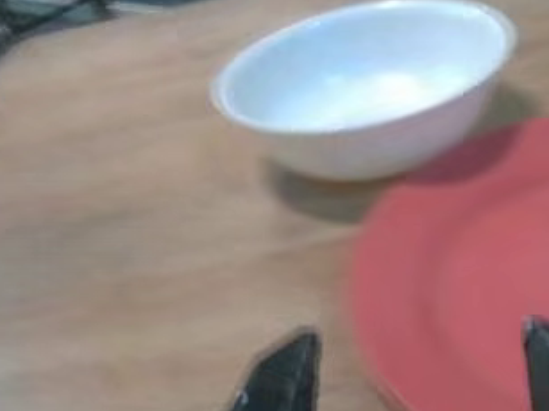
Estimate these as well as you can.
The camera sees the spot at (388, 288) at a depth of 26 centimeters.
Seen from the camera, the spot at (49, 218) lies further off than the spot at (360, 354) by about 16 centimeters.
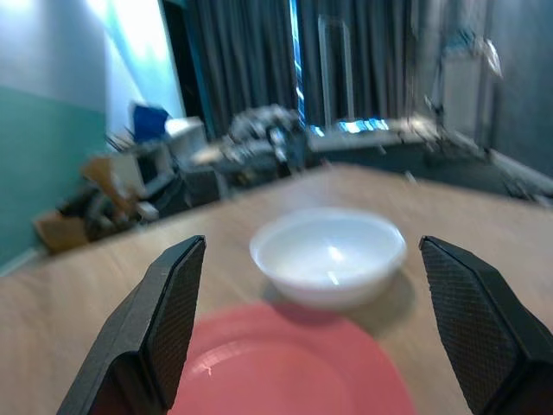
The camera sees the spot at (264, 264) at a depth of 34 centimeters.
